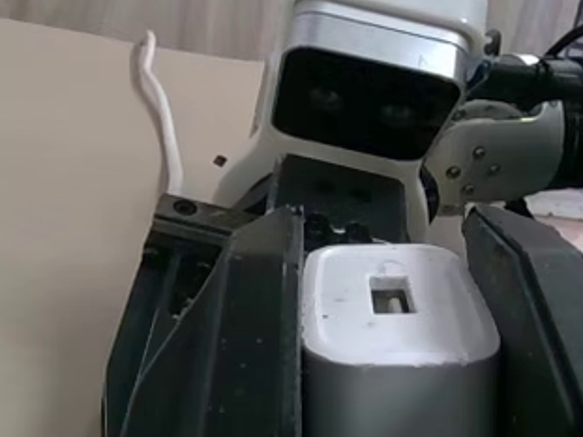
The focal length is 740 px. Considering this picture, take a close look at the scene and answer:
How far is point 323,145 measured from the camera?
184mm

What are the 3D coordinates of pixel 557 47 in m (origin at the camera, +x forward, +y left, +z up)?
(0.318, -0.117, 0.075)

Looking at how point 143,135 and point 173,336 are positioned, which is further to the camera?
point 143,135

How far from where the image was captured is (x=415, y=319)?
8.4 centimetres

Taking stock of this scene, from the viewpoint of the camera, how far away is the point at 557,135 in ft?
0.906

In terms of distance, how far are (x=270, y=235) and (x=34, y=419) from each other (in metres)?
0.148

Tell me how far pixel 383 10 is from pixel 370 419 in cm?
11.2

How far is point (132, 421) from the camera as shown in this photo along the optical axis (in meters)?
0.064

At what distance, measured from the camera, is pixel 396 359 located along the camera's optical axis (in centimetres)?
7.6

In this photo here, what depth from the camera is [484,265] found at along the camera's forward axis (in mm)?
90

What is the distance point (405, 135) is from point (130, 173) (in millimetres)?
238

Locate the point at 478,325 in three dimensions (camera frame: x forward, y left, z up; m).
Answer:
(0.083, -0.021, -0.012)

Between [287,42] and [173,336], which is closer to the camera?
[173,336]

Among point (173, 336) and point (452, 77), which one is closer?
point (173, 336)

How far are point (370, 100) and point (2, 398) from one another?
0.441 ft

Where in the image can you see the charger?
(394, 436)

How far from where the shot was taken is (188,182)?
39.3 centimetres

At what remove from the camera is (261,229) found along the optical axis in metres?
0.090
